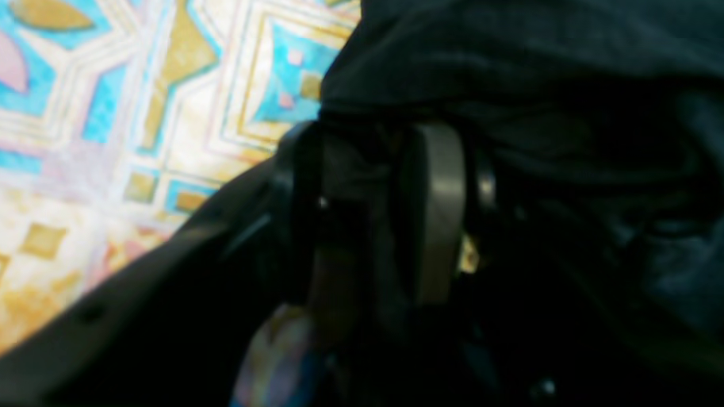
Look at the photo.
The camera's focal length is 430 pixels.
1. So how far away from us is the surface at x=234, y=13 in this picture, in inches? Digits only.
4.7
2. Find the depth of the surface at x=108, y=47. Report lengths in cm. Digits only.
11.1
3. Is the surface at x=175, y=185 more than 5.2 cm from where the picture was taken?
yep
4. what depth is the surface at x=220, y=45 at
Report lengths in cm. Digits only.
11.8
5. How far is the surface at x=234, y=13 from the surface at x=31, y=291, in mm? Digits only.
85
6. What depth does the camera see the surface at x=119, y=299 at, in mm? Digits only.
64
